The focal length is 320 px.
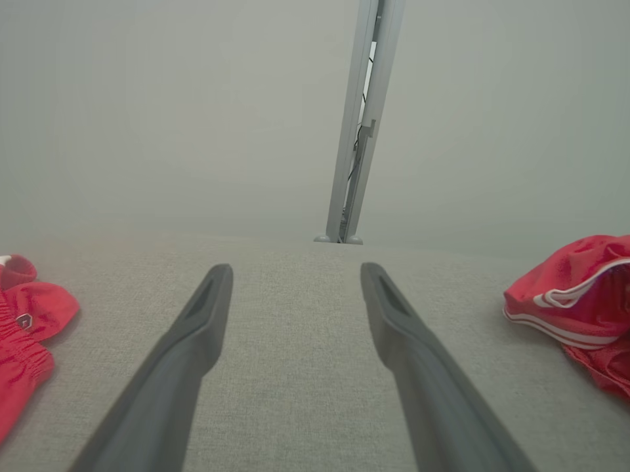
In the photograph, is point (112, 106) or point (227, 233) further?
point (227, 233)

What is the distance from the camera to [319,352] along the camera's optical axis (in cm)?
25.3

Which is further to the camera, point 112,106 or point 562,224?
point 562,224

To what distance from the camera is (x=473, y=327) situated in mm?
303

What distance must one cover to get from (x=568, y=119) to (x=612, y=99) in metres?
0.088

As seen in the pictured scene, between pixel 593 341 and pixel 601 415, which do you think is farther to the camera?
pixel 593 341

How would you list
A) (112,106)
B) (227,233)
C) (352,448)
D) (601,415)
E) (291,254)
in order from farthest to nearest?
1. (227,233)
2. (112,106)
3. (291,254)
4. (601,415)
5. (352,448)

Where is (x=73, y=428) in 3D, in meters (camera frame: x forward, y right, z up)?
(0.181, -0.142, -0.113)

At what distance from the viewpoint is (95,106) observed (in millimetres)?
574

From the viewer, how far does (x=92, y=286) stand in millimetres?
295

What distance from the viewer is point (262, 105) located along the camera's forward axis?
59.4 centimetres

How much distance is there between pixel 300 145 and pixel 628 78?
2.084 feet

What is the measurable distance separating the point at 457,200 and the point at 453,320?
46.4 cm

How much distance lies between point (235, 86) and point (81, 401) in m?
0.536

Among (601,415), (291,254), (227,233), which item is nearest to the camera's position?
(601,415)

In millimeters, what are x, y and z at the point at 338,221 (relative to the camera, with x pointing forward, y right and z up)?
(722, 53, 30)

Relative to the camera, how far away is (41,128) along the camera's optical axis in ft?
1.913

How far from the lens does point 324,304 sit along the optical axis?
0.308m

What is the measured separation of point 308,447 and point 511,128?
2.230 feet

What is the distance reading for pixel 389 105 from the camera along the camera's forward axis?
2.012 ft

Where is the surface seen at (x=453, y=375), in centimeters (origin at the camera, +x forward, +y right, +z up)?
(6.5, 2.7, -2.7)

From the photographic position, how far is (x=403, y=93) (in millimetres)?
603
